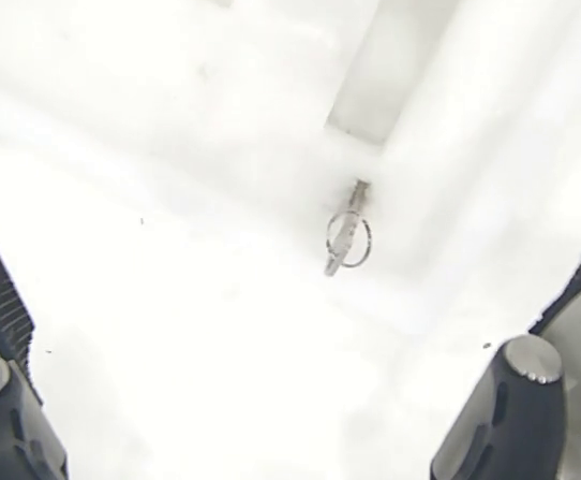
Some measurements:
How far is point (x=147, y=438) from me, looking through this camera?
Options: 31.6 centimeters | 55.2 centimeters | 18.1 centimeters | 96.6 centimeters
31.6 centimeters
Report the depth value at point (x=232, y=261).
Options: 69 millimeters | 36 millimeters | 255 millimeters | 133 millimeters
255 millimeters
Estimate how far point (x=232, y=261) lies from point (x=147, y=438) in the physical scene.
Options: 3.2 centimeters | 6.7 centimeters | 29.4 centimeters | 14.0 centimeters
14.0 centimeters
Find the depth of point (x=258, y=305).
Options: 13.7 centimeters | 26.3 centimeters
26.3 centimeters
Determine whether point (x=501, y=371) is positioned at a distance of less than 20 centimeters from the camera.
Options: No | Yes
Yes
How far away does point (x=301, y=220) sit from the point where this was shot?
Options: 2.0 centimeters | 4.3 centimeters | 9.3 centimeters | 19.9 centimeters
19.9 centimeters
